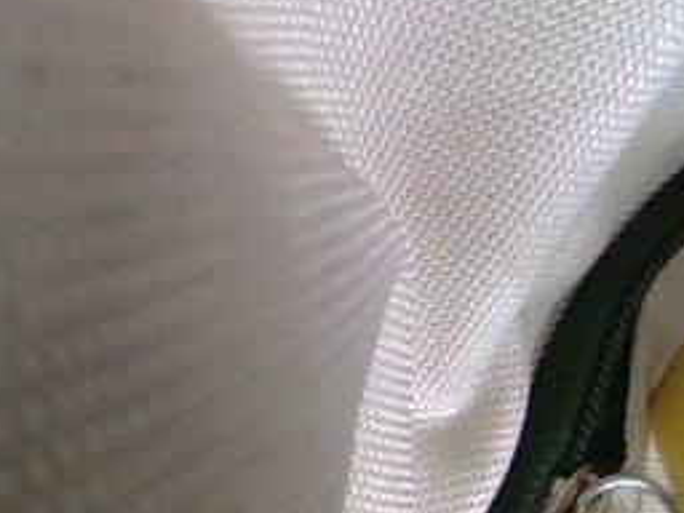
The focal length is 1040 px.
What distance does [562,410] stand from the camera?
0.12m

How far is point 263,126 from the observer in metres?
0.07

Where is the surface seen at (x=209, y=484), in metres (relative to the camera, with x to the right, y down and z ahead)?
(-0.008, 0.013, 0.061)

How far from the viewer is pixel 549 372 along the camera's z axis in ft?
0.41

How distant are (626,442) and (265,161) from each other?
2.96 inches

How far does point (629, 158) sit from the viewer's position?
120mm

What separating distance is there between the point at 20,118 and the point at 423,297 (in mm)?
57

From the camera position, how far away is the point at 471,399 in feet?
0.36

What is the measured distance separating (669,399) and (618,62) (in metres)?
0.05

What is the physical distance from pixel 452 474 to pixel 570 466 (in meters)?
0.02

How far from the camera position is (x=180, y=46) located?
66mm

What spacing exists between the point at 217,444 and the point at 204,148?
0.02 meters

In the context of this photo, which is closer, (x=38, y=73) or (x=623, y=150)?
(x=38, y=73)

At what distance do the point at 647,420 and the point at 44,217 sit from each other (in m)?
0.10

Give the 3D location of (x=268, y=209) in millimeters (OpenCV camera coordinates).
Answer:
(-5, -3, 72)

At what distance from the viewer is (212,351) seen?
0.06 metres

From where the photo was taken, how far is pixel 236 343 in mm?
66

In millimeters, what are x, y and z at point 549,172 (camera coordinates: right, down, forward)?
(19, -8, 102)

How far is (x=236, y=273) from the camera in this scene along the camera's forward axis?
0.220ft
